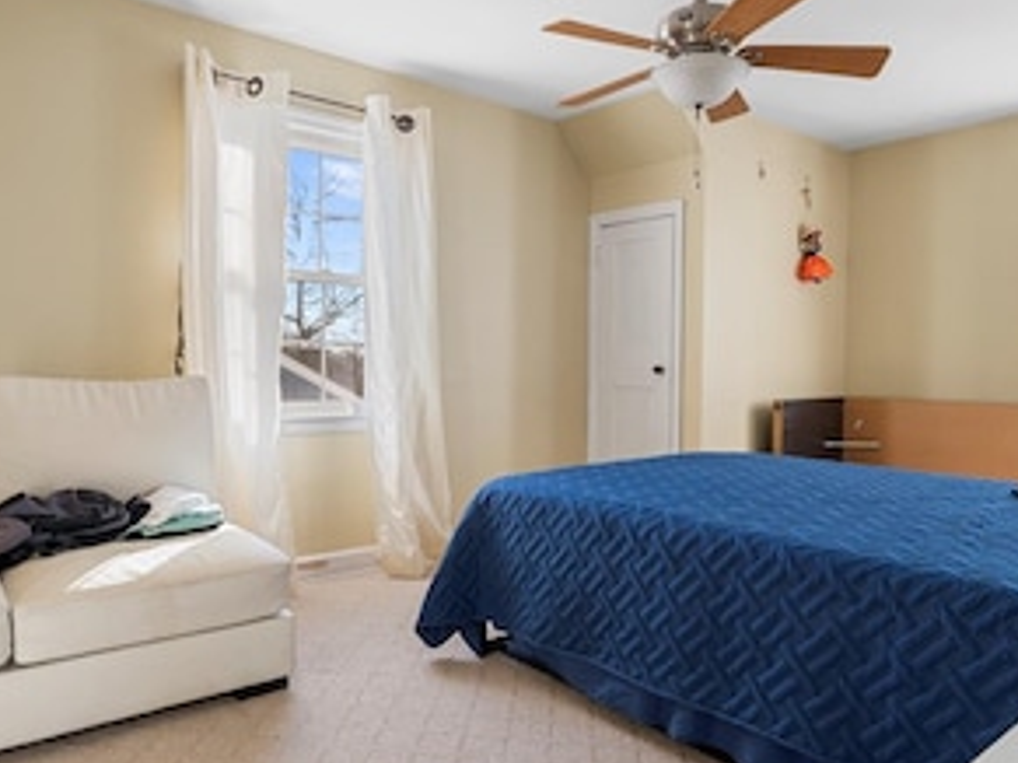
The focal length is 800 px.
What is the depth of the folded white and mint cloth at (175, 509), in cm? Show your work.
Endpoints: (129, 528), (225, 517)
True size ≈ 32.4 cm
Apparent size = sqrt((225 - 129)^2 + (528 - 517)^2) = 97 px
Depth = focal length * true size / apparent size = 800 * 32.4 / 97 = 267.2 cm
